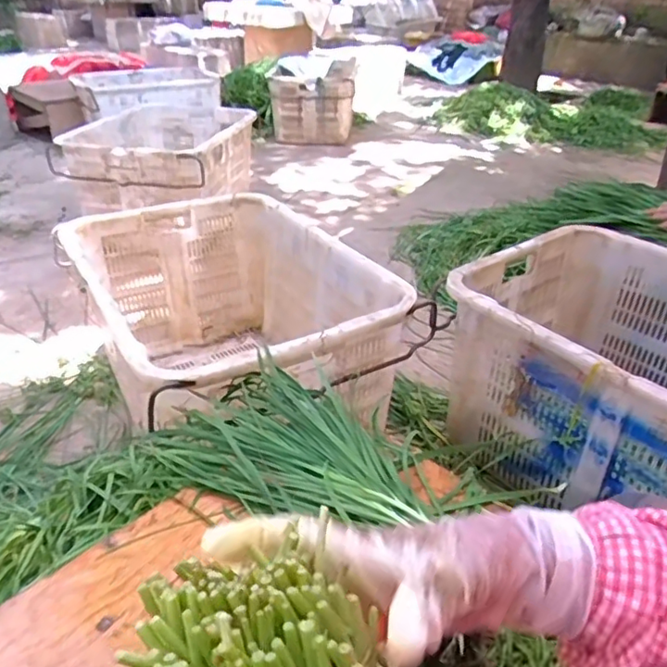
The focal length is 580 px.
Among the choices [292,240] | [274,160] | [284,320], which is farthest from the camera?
[274,160]

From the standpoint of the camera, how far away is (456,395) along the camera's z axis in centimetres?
105.1

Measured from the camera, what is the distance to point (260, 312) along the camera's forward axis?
1.41m

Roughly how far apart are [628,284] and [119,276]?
1.03 metres

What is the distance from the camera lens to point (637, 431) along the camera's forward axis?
0.76 meters

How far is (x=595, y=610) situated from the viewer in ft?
0.96

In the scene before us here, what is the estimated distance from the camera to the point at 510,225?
1576 millimetres

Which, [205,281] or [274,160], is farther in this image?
[274,160]

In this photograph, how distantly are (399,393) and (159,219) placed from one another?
25.05 inches

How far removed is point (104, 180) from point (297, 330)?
30.45 inches

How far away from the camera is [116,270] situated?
1.24 m

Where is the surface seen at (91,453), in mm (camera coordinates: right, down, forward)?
(-445, 220, 1061)

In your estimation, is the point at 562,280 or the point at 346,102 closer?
the point at 562,280

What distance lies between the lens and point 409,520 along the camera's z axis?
22.04 inches

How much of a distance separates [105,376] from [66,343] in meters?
0.19

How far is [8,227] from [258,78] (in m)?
1.30

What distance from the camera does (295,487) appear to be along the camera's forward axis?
613 mm

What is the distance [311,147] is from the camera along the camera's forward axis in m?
2.52

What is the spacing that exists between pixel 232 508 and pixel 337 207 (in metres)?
1.60

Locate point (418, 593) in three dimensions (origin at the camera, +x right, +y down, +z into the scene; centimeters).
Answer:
(3.4, 10.4, 23.1)

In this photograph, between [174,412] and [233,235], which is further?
[233,235]

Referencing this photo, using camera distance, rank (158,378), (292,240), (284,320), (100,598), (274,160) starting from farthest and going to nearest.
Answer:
(274,160) → (284,320) → (292,240) → (158,378) → (100,598)

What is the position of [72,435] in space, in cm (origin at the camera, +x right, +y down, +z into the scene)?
(-49.9, 19.6, 110.5)
